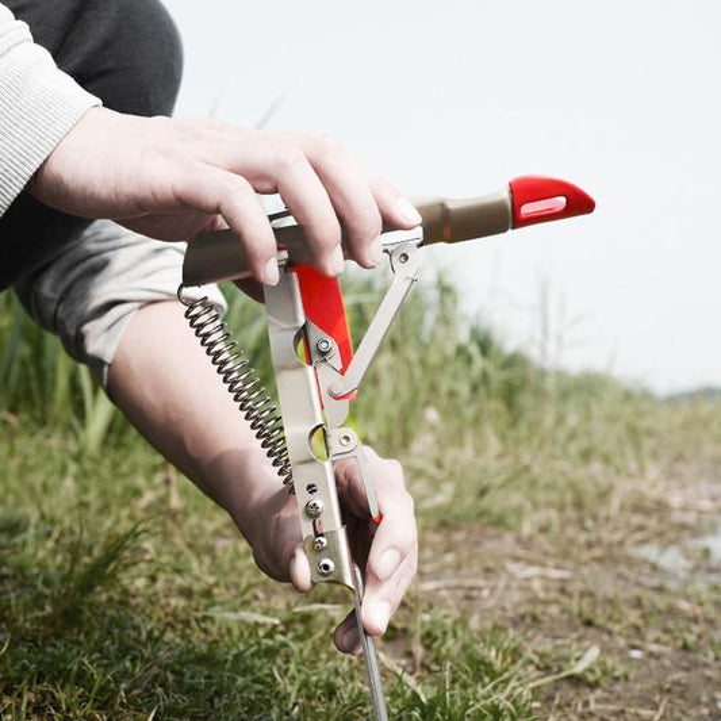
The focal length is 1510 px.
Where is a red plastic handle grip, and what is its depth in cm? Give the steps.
Pixel: (547, 200)
Opposite edges: (512, 200), (594, 202)
Span in the image = sqrt((594 - 512)^2 + (202 - 200)^2) = 82 px
True span ≈ 3.3 cm
Distance from the camera = focal length * true span / span in the image = 1510 * 3.3 / 82 = 60.8 cm
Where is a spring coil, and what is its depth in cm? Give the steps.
Pixel: (240, 380)
Opposite edges: (180, 286), (291, 486)
Span in the image = sqrt((291 - 180)^2 + (486 - 286)^2) = 229 px
True span ≈ 9.9 cm
Distance from the camera = focal length * true span / span in the image = 1510 * 9.9 / 229 = 65.3 cm
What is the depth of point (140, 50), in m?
0.772
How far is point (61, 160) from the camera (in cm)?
61.1
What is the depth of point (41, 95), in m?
0.616
